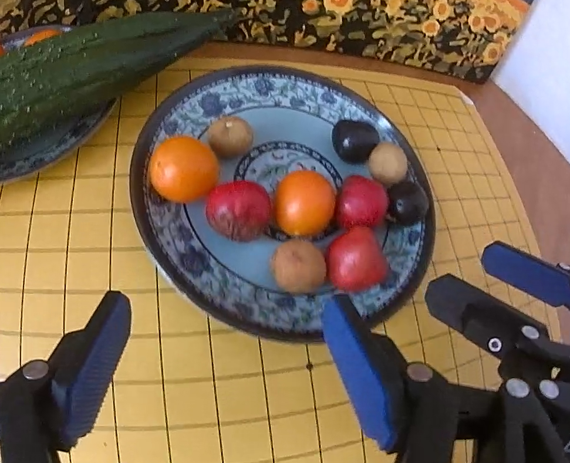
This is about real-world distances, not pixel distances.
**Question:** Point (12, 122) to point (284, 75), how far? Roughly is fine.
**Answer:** I'd say 17 cm.

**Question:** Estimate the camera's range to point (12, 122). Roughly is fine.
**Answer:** It's roughly 13 cm from the lens.

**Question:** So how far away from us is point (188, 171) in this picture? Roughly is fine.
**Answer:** It's 16 cm away.

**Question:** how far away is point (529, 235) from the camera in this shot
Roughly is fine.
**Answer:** The camera is 26 cm from point (529, 235).

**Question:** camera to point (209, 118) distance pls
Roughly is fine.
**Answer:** I'd estimate 21 cm.

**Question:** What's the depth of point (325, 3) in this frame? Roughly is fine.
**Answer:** 24 cm from the camera.

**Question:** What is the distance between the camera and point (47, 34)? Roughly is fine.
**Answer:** Estimated at 17 cm.

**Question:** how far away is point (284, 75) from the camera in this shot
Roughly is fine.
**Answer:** 23 cm or so.

